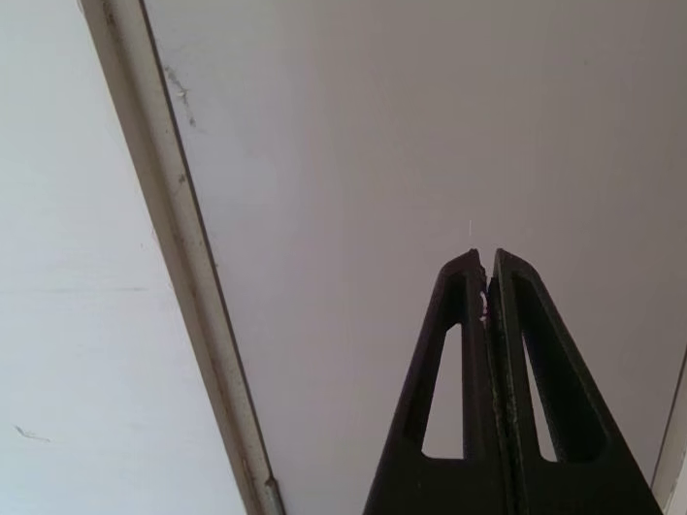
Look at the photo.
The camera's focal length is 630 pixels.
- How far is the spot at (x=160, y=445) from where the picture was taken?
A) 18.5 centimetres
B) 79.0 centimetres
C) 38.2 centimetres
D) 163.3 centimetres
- B
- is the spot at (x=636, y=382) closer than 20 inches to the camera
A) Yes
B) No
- B
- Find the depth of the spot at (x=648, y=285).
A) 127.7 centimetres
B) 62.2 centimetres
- B
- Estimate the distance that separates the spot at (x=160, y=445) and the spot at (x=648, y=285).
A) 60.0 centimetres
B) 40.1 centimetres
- A
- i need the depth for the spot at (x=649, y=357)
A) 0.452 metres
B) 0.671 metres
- B
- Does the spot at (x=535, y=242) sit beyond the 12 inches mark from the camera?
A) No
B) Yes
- B
